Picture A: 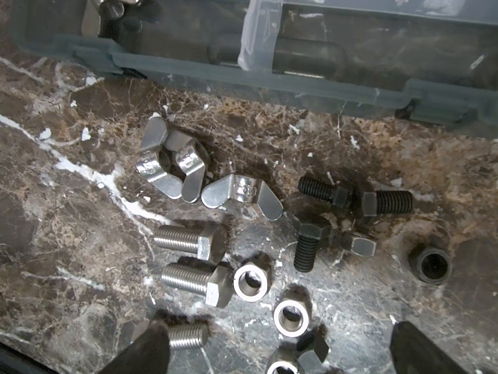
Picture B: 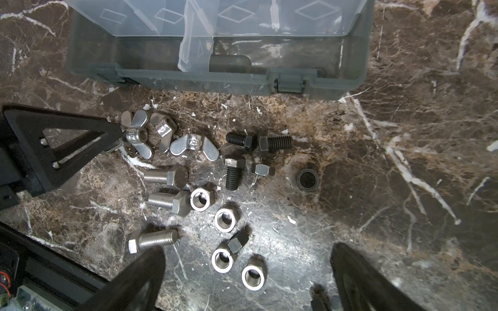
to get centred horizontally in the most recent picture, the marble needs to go left.
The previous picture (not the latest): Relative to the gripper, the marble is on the left.
